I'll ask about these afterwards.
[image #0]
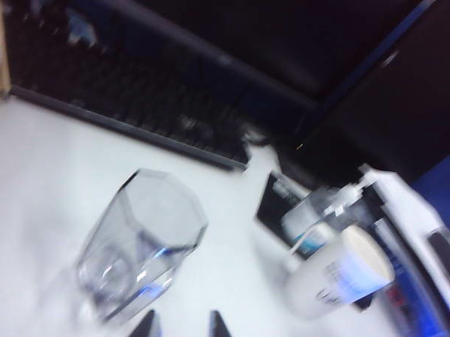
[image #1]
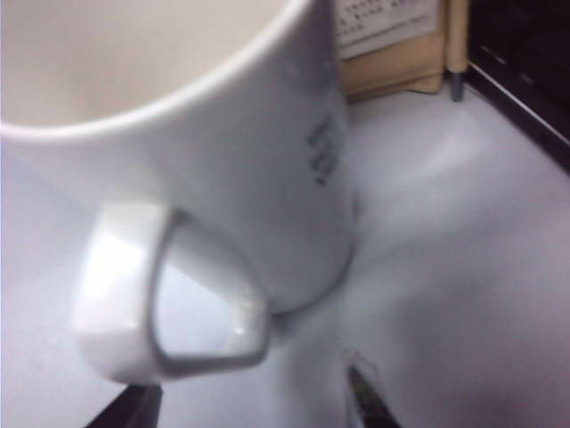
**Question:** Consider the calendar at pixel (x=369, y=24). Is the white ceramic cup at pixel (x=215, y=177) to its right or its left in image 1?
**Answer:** Left

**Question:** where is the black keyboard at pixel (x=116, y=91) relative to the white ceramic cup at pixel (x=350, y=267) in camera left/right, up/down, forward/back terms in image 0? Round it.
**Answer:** Left by 30 cm, up by 23 cm and forward by 6 cm

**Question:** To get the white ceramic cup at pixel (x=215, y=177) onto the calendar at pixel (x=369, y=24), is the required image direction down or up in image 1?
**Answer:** Up

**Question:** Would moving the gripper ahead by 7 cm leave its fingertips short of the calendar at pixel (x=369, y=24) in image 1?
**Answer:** Yes

